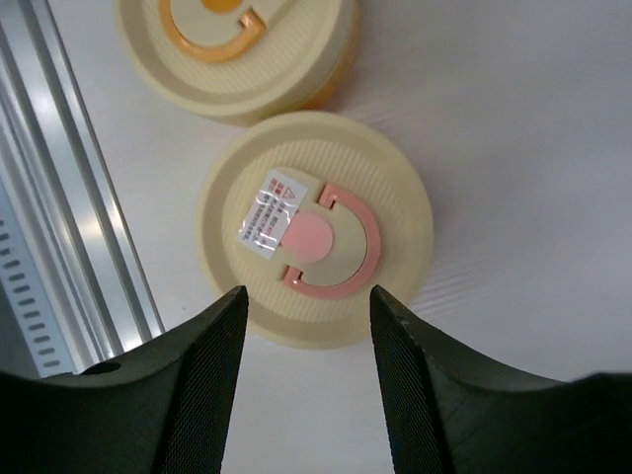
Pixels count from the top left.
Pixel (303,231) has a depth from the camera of 0.183 m.
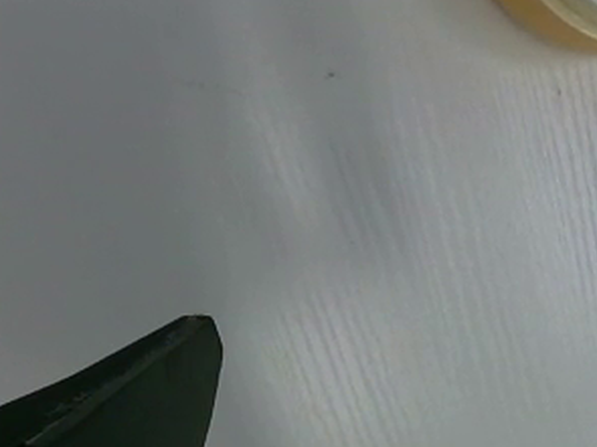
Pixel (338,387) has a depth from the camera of 0.289 m.
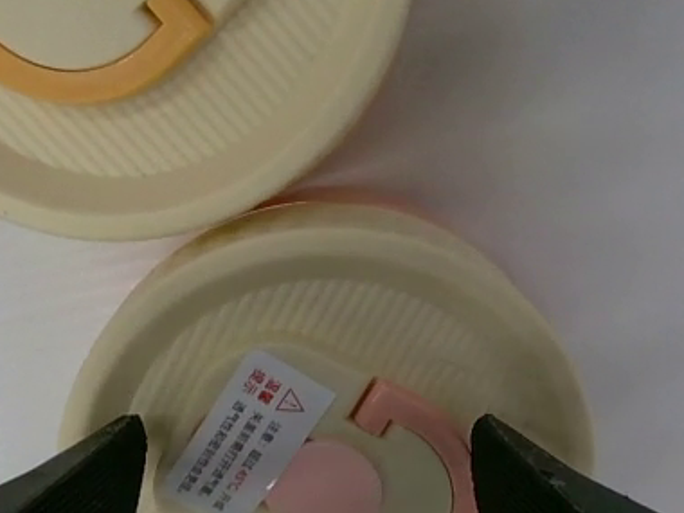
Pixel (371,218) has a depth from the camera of 0.145 m.
